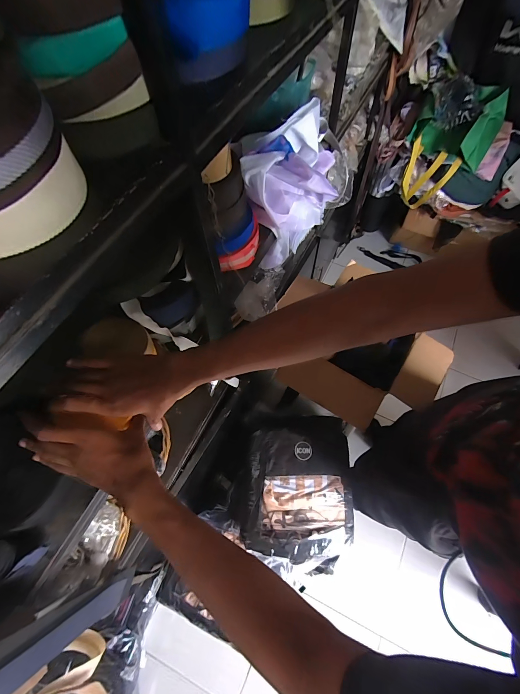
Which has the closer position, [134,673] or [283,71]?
[283,71]

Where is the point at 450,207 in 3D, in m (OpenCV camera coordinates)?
(0.995, -0.715, 1.493)

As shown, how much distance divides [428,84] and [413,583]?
85.01 inches

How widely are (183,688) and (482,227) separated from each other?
2.43 metres

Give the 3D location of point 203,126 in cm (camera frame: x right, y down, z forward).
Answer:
(-5.9, -23.5, 33.5)

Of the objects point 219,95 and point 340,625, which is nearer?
point 219,95

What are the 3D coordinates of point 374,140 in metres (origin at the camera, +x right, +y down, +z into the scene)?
(0.493, -0.864, 1.263)

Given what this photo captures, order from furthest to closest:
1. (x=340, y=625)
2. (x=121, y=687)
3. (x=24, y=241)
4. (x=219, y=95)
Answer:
(x=340, y=625), (x=121, y=687), (x=219, y=95), (x=24, y=241)

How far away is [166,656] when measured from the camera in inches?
39.52

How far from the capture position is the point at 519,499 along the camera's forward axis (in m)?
0.25

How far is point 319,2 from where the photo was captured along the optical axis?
0.46 meters

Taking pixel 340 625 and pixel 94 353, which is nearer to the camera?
pixel 94 353

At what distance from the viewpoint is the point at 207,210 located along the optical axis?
17.87 inches

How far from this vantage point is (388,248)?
1.82 meters

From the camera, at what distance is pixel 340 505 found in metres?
0.75

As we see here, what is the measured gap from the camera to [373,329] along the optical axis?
28.1 cm

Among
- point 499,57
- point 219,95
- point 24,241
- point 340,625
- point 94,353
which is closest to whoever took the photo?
point 24,241

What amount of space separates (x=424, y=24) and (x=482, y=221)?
2.920ft

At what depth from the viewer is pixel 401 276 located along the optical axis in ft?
0.88

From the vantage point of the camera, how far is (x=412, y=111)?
1357 mm

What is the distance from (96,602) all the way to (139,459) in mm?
230

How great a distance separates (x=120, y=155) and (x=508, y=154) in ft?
5.85

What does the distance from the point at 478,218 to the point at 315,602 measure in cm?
194.5
